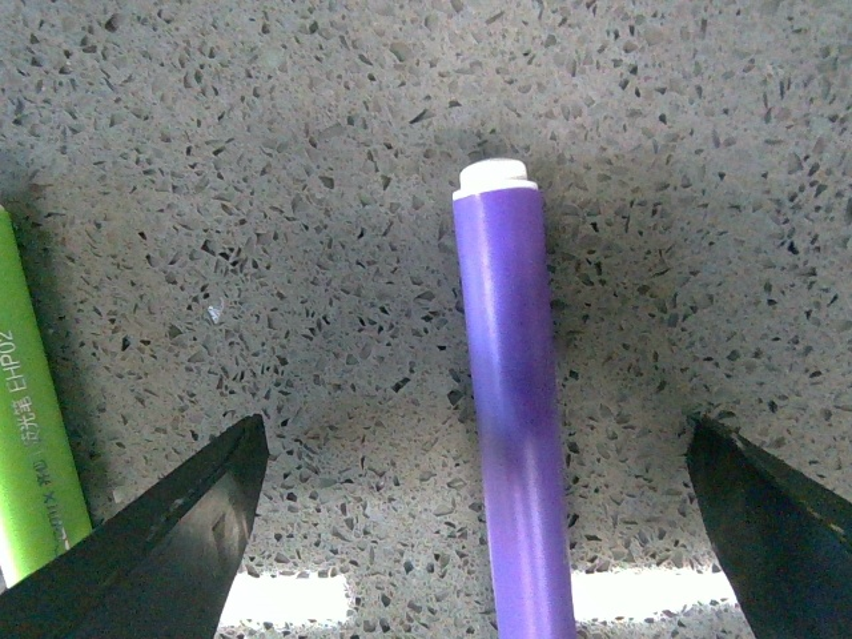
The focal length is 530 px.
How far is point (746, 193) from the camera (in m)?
0.10
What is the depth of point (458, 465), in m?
0.11
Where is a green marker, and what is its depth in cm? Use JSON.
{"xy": [43, 505], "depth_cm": 10.2}
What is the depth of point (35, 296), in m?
0.11
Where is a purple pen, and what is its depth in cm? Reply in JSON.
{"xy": [498, 209], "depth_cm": 8.9}
